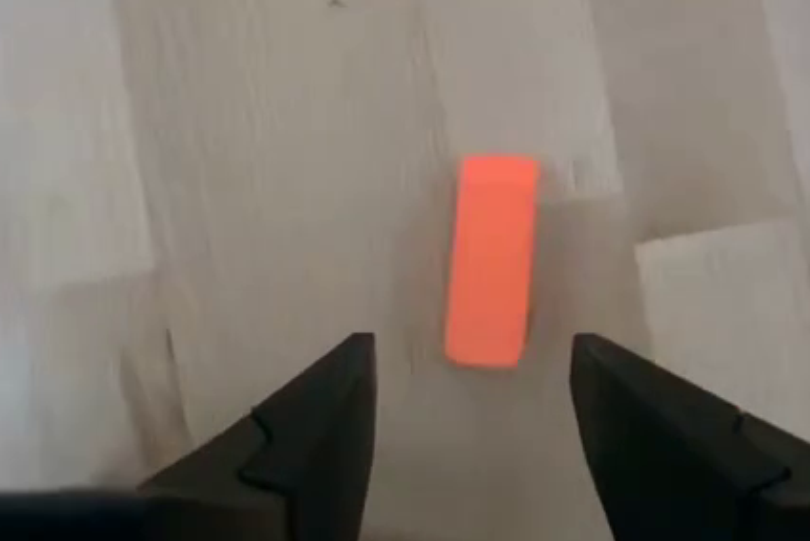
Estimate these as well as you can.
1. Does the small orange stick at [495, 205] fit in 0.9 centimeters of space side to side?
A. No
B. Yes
A
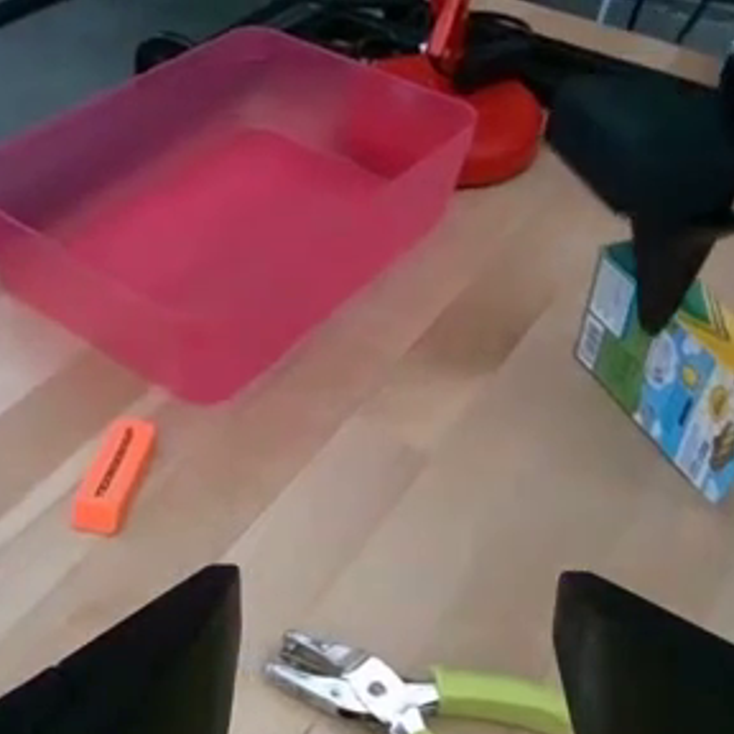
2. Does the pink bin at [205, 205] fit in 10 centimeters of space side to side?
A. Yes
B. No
B
